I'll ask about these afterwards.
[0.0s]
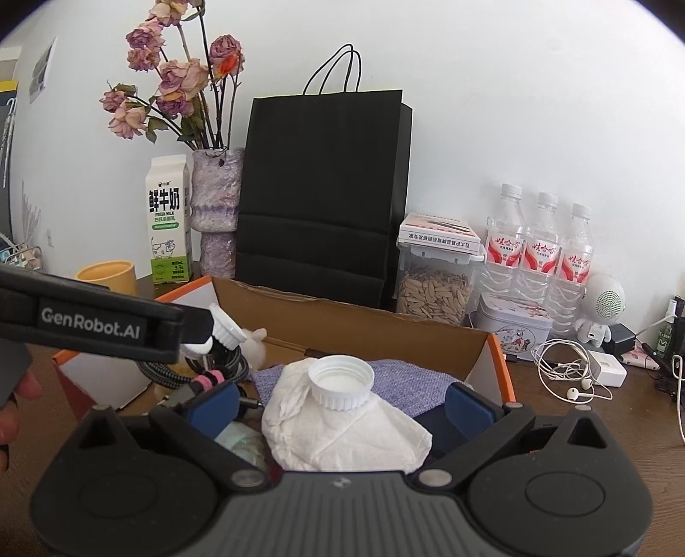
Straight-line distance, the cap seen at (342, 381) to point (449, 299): 26.9 cm.
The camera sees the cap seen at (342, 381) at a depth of 18.8 cm.
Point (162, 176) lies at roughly 45.0 cm from the camera.
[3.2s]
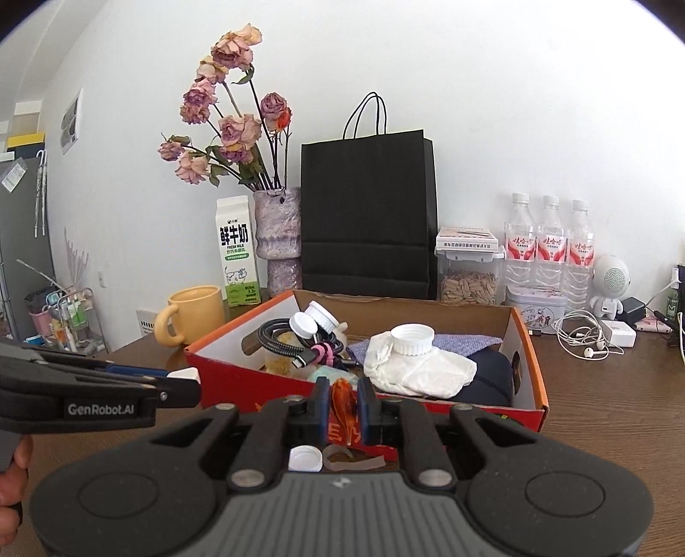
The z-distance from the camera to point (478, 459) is 6.3 cm.
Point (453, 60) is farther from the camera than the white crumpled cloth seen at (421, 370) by 20.9 cm.
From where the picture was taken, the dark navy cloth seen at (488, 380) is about 26.3 cm away.
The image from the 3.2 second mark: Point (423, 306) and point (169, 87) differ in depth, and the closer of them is point (423, 306).
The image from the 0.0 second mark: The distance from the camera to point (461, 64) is 37.7 cm.
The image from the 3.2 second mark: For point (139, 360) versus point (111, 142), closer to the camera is point (139, 360).
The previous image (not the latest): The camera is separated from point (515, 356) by 37.9 cm.
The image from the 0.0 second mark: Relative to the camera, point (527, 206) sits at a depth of 41.7 cm.
